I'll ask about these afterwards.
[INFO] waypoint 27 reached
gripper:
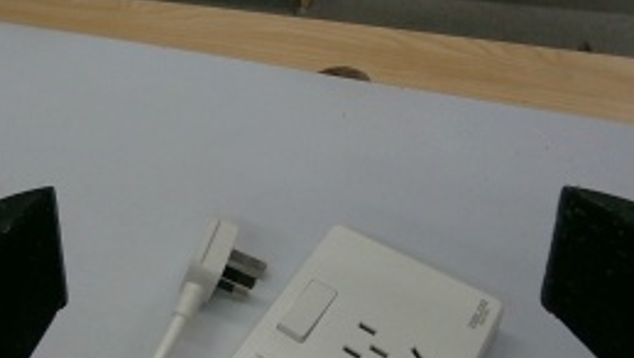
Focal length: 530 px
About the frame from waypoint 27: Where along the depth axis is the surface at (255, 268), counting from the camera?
27.2 cm

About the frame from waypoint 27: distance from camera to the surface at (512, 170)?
32.1 cm

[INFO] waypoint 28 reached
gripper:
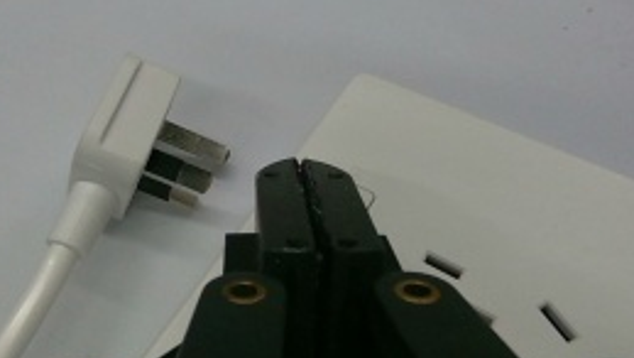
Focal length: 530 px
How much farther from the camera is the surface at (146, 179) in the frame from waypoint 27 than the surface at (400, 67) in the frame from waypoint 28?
15.3 cm

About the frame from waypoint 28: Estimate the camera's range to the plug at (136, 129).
12.5 cm

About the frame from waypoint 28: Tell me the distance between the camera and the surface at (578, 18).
19.4 cm

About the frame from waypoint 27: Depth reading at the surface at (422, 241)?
29.2 cm

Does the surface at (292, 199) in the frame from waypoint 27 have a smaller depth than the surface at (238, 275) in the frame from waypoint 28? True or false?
false

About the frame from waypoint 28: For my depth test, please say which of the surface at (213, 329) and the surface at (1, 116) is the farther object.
the surface at (1, 116)

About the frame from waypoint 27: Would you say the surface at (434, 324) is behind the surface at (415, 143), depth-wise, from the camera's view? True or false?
false

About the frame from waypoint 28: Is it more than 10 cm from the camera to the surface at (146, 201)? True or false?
true

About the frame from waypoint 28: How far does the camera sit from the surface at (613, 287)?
11.4 cm

